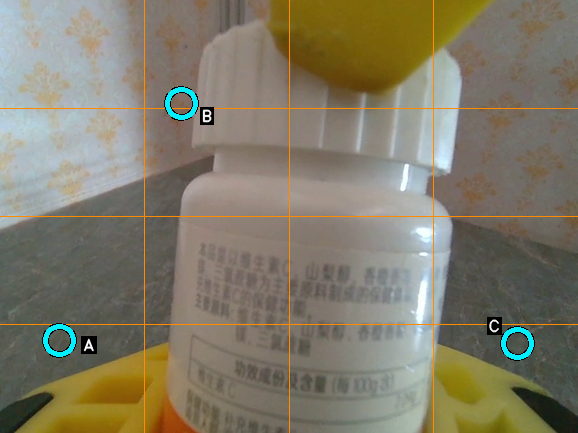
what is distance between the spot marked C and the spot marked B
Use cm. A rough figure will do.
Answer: Around 60 centimetres
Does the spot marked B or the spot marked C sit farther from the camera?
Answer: The spot marked B
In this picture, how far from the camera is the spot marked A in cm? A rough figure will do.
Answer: Around 30 centimetres
